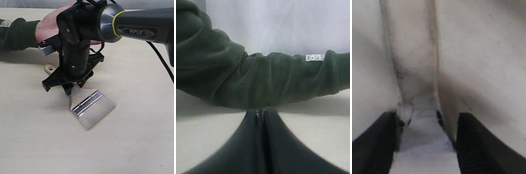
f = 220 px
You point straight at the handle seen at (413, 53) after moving 0.007 m to the left and 0.044 m up.
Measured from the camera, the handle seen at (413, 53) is 0.105 m away.
